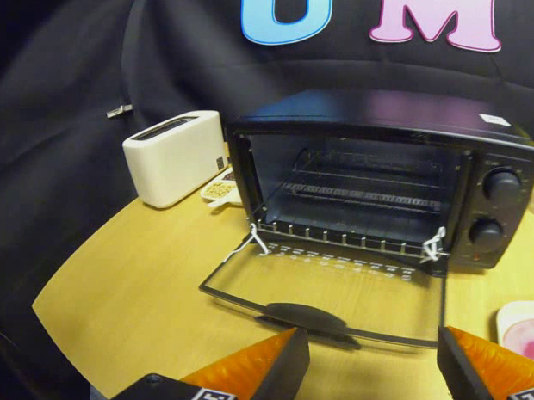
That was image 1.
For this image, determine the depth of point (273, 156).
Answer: 38.5 centimeters
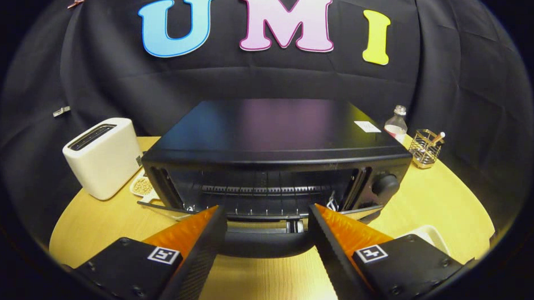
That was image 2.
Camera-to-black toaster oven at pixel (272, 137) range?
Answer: 22.3 centimeters
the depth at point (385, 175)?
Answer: 19.5 centimeters
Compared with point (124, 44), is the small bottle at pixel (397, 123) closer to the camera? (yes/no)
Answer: Yes
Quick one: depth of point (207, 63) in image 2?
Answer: 57.0 centimeters
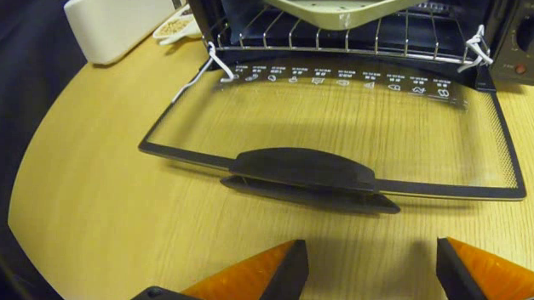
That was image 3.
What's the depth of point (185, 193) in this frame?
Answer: 22.2 centimeters
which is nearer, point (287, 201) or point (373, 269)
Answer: Point (373, 269)
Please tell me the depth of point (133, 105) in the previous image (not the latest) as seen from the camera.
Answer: 58.5 centimeters
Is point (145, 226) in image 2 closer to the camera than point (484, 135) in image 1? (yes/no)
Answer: No
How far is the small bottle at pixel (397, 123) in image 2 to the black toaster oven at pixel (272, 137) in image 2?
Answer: 35.4 centimeters
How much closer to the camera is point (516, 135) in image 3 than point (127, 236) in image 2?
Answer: 8.2 centimeters
